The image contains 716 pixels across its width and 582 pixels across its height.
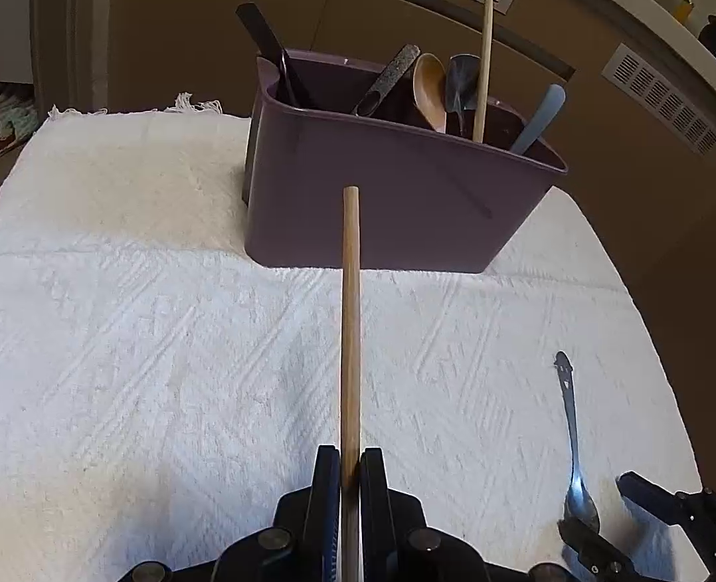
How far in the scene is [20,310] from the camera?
17.2 centimetres

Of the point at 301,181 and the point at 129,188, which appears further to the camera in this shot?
the point at 129,188

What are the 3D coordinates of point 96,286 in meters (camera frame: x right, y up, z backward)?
(-0.146, 0.008, -0.197)

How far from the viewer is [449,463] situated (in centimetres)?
19.9

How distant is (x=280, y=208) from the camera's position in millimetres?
209

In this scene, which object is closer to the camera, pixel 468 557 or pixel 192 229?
pixel 468 557

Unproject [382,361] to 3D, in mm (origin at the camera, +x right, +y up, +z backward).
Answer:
(14, -39, -226)

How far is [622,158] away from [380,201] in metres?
0.70

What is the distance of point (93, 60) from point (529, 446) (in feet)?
3.52

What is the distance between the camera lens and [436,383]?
22.8 centimetres

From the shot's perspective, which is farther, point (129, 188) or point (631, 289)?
point (631, 289)

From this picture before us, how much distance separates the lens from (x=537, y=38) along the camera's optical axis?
1.831ft

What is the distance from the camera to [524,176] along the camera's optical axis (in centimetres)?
22.4

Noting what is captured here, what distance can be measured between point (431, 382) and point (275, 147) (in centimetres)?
15.1

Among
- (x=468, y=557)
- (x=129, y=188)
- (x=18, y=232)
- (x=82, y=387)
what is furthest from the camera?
(x=129, y=188)

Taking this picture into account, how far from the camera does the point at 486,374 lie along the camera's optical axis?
0.24 meters

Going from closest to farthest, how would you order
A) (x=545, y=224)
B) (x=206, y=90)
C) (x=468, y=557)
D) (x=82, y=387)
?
(x=468, y=557), (x=82, y=387), (x=545, y=224), (x=206, y=90)

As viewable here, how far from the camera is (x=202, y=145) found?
11.84 inches

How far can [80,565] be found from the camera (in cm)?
11.2

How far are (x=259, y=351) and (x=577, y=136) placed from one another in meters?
0.73

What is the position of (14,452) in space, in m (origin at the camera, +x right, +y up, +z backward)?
(-0.162, -0.067, -0.129)

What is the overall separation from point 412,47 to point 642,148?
0.66m

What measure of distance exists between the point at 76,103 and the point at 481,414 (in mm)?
1022
